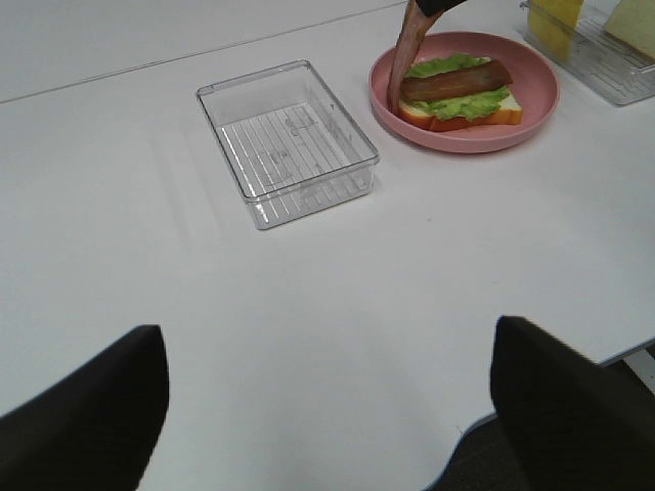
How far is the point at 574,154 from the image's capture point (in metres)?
0.53

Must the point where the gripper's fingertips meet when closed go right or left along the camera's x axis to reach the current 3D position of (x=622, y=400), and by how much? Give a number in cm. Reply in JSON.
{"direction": "right", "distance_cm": 4.7}

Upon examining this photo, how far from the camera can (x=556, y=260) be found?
0.44 meters

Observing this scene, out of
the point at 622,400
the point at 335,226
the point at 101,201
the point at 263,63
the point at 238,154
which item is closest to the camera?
the point at 622,400

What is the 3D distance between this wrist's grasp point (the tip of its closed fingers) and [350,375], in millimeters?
268

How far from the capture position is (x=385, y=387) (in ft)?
1.21

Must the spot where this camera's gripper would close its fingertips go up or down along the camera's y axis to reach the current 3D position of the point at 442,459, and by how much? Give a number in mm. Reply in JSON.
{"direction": "down", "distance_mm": 124}

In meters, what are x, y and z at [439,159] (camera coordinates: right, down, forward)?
(0.120, -0.068, 0.532)

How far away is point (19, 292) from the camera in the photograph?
0.44 m

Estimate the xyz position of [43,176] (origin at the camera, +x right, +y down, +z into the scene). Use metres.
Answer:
(-0.298, -0.049, 0.538)

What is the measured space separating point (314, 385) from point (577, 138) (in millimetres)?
387

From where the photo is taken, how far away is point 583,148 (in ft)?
1.75

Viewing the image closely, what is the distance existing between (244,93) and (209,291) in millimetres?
248

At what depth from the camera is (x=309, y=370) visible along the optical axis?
38.0 cm

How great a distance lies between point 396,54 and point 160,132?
27.8 cm

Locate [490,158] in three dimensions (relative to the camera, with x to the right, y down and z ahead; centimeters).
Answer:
(17.2, -6.8, 52.8)

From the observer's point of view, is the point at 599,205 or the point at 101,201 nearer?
the point at 599,205

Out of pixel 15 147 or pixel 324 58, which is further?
pixel 324 58

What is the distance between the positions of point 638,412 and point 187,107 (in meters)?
0.60

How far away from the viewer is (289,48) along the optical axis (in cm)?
69.2

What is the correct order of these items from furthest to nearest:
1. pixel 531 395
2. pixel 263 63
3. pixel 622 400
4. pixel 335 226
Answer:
pixel 263 63 → pixel 335 226 → pixel 531 395 → pixel 622 400

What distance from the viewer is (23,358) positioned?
39.8 cm

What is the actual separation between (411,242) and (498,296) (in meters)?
0.09

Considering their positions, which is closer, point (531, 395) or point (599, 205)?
point (531, 395)

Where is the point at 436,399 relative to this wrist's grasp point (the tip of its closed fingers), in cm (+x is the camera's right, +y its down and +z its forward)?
(7.9, 9.4, 24.1)

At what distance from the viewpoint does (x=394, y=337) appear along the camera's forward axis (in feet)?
1.30

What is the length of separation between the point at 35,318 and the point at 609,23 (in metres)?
0.74
